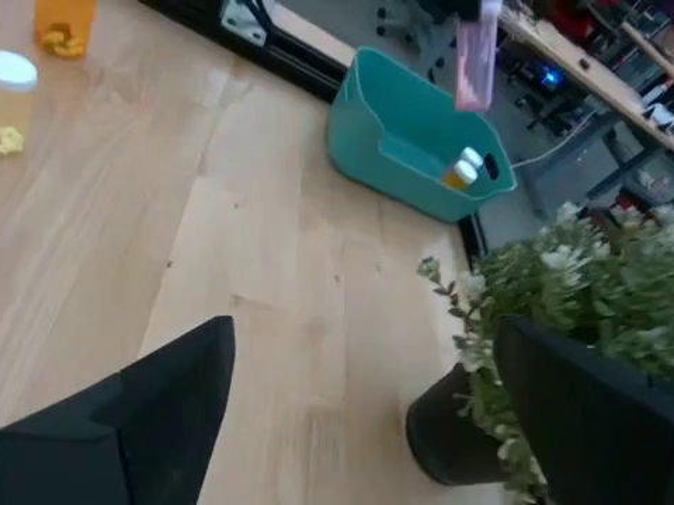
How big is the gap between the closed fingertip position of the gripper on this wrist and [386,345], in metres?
0.263

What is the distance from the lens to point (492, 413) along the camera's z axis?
0.680 feet

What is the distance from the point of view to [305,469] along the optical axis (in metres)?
0.269

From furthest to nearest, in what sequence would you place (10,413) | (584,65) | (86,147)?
(584,65) > (86,147) > (10,413)

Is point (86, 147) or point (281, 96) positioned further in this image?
point (281, 96)

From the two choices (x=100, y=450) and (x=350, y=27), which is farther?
(x=350, y=27)

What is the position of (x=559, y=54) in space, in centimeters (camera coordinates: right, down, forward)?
(106.6, -95.4, 221.8)

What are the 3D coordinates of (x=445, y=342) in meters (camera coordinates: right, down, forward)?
(0.096, 0.080, 0.406)

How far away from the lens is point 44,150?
29.6 cm

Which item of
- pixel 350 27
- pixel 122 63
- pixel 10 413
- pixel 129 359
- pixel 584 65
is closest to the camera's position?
pixel 10 413

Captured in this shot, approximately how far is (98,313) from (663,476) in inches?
10.42

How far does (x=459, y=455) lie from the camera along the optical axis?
0.284 meters

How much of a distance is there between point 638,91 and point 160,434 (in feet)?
12.764

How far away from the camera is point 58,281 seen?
252 mm

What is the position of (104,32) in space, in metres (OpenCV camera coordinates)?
(-0.210, -0.198, 0.399)

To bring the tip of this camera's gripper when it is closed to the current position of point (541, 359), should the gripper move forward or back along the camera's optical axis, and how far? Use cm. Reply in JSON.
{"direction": "back", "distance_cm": 2.1}

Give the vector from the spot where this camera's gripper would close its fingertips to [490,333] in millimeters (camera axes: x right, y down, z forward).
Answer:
(69, 20, 116)

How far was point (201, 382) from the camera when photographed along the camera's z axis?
0.083 metres

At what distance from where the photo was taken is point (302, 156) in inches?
17.82

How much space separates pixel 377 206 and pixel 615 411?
0.409 metres

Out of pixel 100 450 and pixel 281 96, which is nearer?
pixel 100 450

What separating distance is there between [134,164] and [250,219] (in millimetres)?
96

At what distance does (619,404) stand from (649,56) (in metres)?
3.897

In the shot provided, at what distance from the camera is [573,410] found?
79 millimetres

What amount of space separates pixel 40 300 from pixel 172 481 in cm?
21.7

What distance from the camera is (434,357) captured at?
388 mm

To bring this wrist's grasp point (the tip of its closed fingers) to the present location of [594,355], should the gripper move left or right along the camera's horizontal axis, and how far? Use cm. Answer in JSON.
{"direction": "right", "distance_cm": 4.1}
